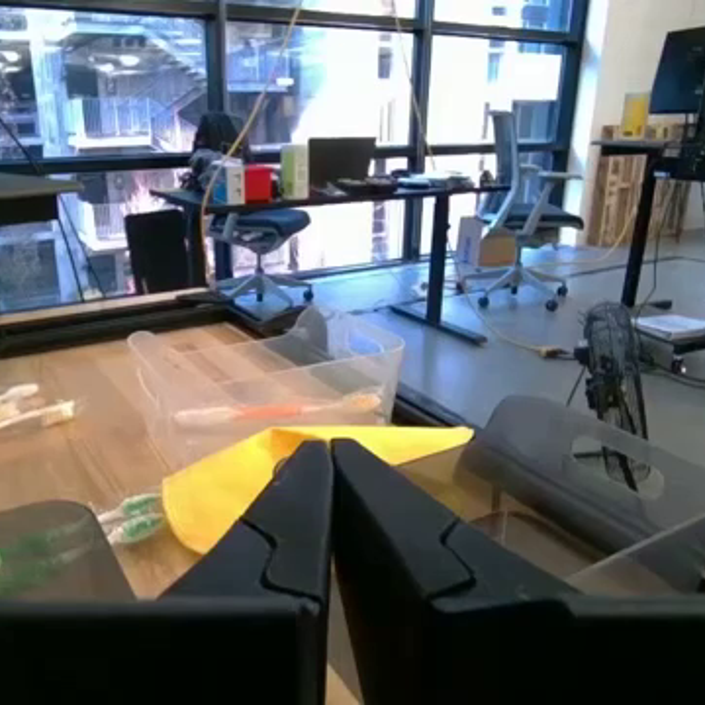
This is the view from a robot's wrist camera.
Query: In a 180-degree rotated copy of this photo, is the gripper to the left of the toothbrush at pixel (363, 402)?
Result: No.
Query: Pulling the yellow cloth at pixel (210, 492) to centre it in the picture: is the leading edge its right or left side?
Result: Right.
